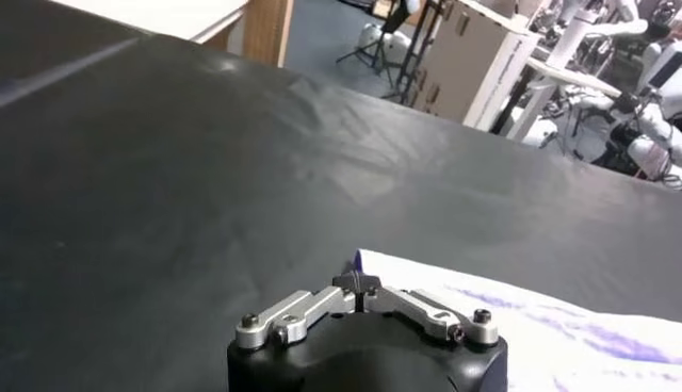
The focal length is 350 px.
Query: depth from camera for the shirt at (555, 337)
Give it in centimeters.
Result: roughly 25.6 cm
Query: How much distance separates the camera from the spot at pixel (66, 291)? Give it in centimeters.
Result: roughly 19.2 cm
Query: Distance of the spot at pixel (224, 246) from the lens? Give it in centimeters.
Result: roughly 24.7 cm
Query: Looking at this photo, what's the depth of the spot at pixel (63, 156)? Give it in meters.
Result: roughly 0.270 m
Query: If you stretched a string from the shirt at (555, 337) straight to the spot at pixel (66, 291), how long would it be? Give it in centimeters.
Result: roughly 32.1 cm
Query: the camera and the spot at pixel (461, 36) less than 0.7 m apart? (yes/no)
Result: no
